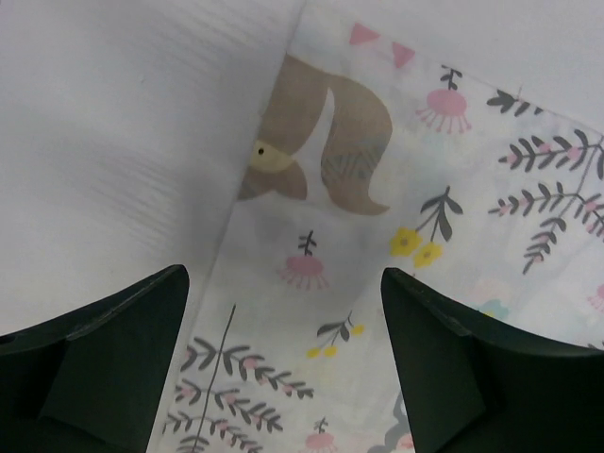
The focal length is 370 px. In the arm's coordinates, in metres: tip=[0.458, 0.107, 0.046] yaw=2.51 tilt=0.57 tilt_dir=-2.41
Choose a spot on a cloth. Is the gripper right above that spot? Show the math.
Cloth: pixel (391, 159)
Spot straight below the gripper: (279, 251)
Offset right in the image ~ 0.050 m
Offset up in the image ~ 0.042 m
Image right, in the arm's axes = (cos(yaw), sin(yaw)) = (cos(2.51), sin(2.51)) = (-0.807, 0.590)
Image up, in the arm's axes = (-sin(yaw), cos(yaw)) = (-0.590, -0.807)
Move = offset right * image right + offset up * image up = 0.050 * (-0.807, 0.590) + 0.042 * (-0.590, -0.807) = (-0.065, -0.004) m
Target = tip + move = (0.458, 0.107) + (-0.065, -0.004) = (0.393, 0.103) m
Distance to move = sqrt((-0.065)**2 + (-0.004)**2) = 0.065 m
Lined up (within 0.02 m)? 0.065 >= 0.02, so no
